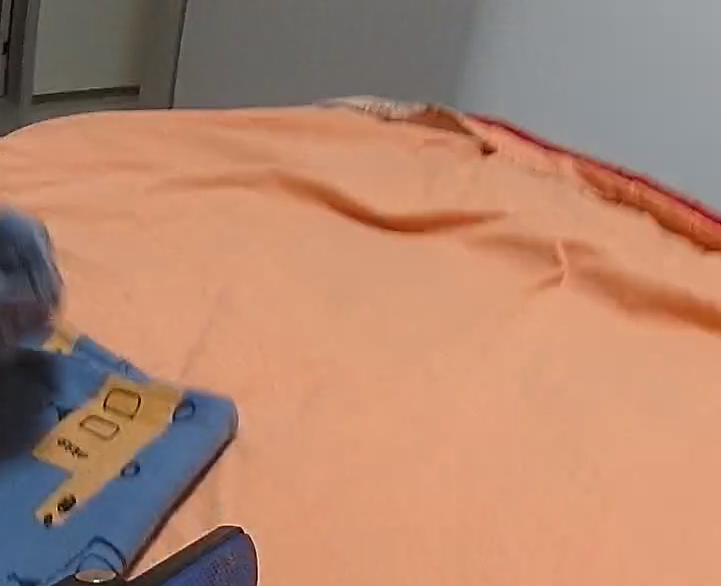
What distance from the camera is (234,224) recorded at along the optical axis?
1.639 ft

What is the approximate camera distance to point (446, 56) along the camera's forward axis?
74.14 inches

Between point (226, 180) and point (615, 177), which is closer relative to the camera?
point (226, 180)

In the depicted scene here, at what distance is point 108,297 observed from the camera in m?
0.386

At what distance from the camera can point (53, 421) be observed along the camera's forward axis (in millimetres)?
276

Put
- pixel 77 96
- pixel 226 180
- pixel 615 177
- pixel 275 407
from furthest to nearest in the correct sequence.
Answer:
pixel 77 96
pixel 615 177
pixel 226 180
pixel 275 407

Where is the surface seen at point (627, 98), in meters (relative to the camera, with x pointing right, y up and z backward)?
(0.606, 0.464, -1.619)

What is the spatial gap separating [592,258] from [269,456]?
282mm

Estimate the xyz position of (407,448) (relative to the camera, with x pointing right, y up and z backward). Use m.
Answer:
(0.019, -0.065, -0.308)

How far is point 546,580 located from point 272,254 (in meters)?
0.277

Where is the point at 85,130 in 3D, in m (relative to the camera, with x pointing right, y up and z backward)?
(-0.252, 0.147, -0.633)

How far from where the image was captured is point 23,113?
3040 mm

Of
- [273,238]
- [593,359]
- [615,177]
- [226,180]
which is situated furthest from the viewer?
[615,177]

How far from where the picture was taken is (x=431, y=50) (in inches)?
74.36

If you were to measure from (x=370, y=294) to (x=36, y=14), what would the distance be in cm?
319.8

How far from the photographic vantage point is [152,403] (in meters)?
0.292

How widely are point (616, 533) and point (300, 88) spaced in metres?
1.914

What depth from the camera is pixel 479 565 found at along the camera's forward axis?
0.824 feet

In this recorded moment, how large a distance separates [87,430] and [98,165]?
0.345 m

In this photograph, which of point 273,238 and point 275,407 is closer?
point 275,407

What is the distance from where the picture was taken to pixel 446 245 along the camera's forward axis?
1.679ft

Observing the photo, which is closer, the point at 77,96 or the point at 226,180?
the point at 226,180

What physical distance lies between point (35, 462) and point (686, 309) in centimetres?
39.5
